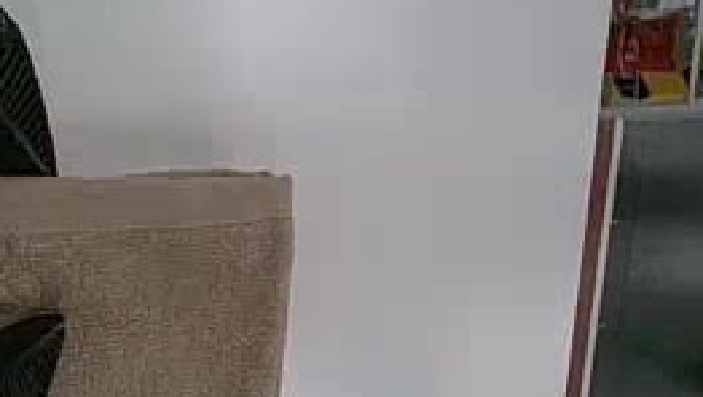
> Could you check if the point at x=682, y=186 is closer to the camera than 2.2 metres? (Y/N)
N.
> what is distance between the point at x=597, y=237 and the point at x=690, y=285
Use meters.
1.90 metres.
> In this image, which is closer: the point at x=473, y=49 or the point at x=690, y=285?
The point at x=473, y=49.
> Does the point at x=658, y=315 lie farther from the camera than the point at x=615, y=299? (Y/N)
Y.
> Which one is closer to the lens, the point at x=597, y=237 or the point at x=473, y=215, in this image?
The point at x=473, y=215.
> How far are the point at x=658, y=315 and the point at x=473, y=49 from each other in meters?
4.07 metres.
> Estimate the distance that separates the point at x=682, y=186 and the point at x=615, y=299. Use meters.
1.15 metres.
